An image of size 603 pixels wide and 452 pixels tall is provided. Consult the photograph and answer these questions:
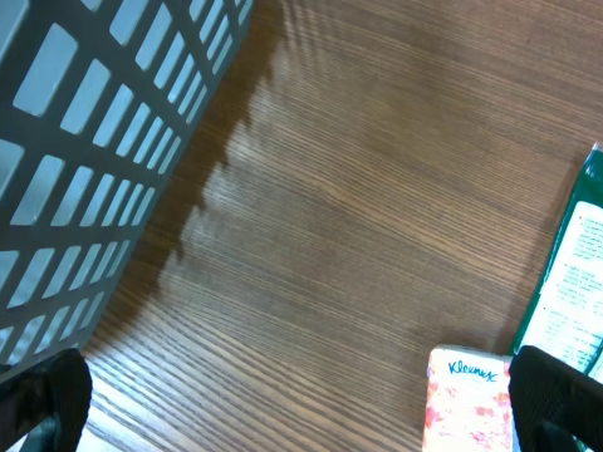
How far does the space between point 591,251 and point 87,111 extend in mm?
316

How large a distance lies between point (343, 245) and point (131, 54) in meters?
0.187

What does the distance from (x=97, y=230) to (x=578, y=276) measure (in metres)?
0.312

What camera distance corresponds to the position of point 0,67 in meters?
0.115

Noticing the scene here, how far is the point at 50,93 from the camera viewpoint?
139mm

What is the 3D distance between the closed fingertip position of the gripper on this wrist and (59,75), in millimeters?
126

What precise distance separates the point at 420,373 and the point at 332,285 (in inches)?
3.51

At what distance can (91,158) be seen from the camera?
18.3 centimetres

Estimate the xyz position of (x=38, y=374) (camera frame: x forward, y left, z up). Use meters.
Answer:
(0.079, 0.052, -0.029)

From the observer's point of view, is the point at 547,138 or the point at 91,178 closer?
the point at 91,178

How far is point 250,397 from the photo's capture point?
29.7 centimetres

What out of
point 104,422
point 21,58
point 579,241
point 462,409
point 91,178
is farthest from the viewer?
point 104,422

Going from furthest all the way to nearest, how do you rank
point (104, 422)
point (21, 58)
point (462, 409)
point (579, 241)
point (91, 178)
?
point (104, 422) → point (579, 241) → point (462, 409) → point (91, 178) → point (21, 58)

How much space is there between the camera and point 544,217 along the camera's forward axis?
294 millimetres

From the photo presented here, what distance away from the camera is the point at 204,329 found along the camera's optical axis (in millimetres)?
302

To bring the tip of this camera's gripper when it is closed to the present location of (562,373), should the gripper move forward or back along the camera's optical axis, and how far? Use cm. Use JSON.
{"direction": "back", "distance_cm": 1.9}

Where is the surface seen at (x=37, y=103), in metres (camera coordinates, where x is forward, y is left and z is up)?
(0.136, 0.088, 0.041)

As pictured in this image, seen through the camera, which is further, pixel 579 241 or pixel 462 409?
pixel 579 241

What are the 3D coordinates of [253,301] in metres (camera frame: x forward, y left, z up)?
(0.301, 0.036, -0.056)

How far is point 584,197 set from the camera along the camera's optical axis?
0.286 meters

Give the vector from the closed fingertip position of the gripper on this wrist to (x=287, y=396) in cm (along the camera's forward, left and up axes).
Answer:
(20.1, 1.0, -9.0)

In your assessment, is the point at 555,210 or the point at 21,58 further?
the point at 555,210

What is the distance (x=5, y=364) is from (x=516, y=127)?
0.351 m

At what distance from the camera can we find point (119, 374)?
11.93 inches

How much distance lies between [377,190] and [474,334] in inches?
4.94

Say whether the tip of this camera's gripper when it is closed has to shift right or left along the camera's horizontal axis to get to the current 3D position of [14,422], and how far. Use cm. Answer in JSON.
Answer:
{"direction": "left", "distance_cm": 5.0}

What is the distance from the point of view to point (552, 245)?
0.293 meters
